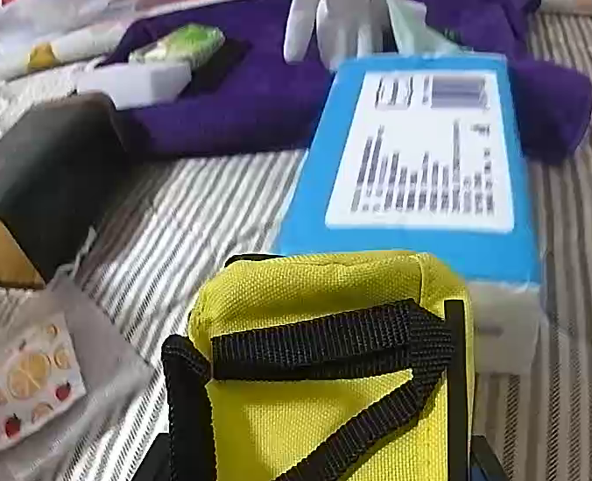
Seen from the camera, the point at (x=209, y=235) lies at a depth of 292 millimetres.
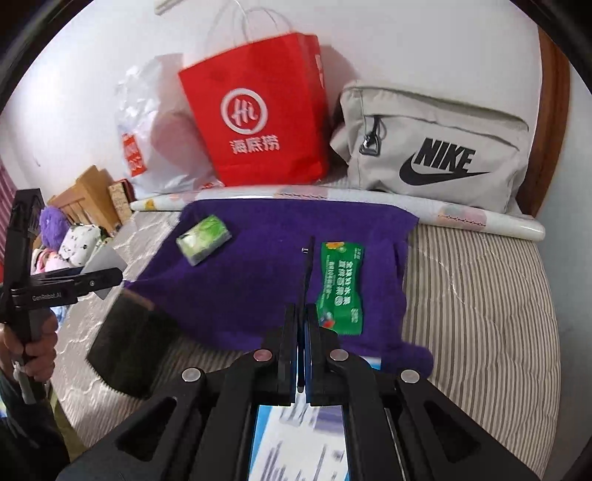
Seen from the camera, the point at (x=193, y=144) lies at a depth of 400 millimetres.
